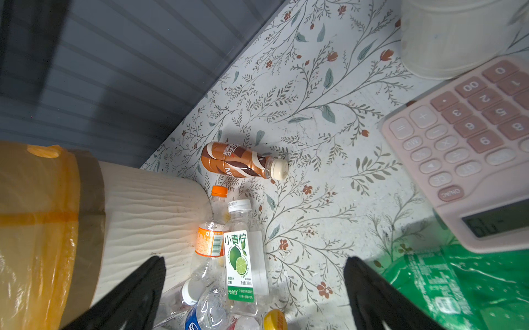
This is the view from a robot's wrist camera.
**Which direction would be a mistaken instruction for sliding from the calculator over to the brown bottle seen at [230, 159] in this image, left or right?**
right

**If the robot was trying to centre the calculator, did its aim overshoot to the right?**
no

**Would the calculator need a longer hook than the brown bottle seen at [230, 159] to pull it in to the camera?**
no

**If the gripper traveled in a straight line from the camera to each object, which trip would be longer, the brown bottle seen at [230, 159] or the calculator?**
the brown bottle

